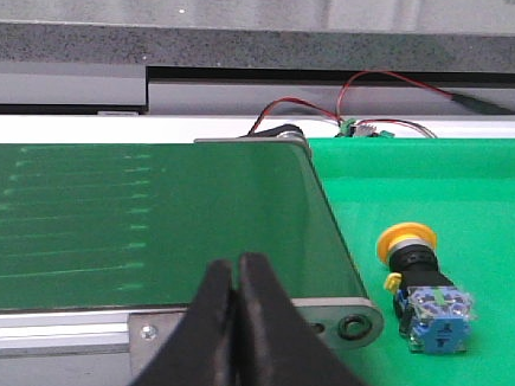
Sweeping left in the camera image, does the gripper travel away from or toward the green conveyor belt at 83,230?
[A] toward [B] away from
[A]
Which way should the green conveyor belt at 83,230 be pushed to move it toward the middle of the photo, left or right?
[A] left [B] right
[B]
